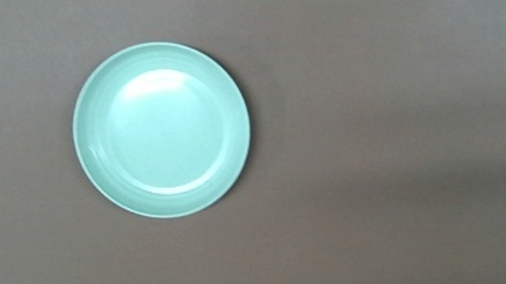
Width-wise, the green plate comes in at 7.9 in.
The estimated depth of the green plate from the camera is 23.9 in.
